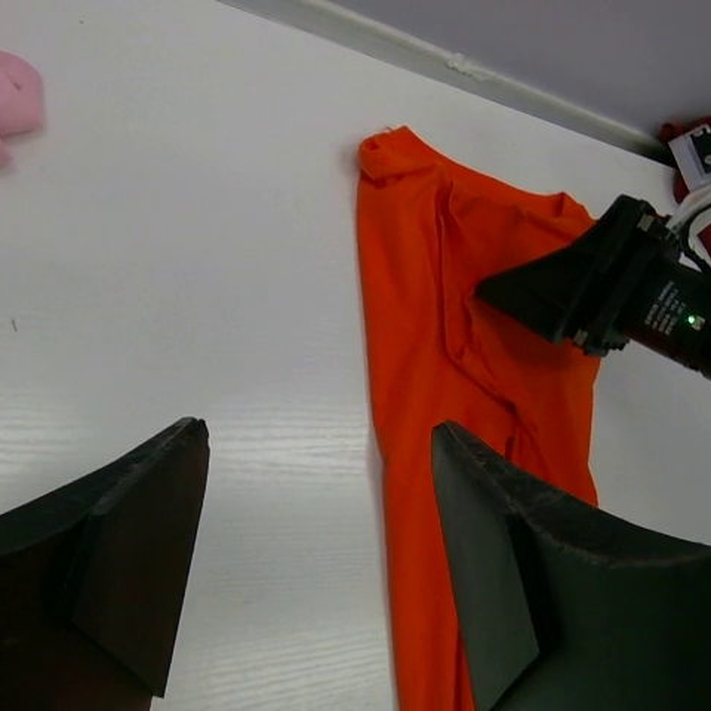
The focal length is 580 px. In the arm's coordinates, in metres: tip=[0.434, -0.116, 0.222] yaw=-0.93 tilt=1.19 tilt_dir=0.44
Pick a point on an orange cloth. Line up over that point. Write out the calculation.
Orange cloth: pixel (443, 225)
Going straight down, the gripper lands at: (168, 475)
Error right in the image: about 0.182 m
Error up in the image: about 0.186 m
Image right, in the arm's axes = (cos(yaw), sin(yaw)) = (cos(-0.93), sin(-0.93)) = (0.598, -0.802)
Image up, in the arm's axes = (-sin(yaw), cos(yaw)) = (0.802, 0.598)
Move = error right * image right + error up * image up = 0.182 * (0.598, -0.802) + 0.186 * (0.802, 0.598) = (0.258, -0.035) m
New position = tip + move = (0.434, -0.116) + (0.258, -0.035) = (0.692, -0.151) m
Distance to move = sqrt(0.258^2 + (-0.035)^2) = 0.260 m
Lined up before moving (within 0.02 m)? 0.260 >= 0.02, so no
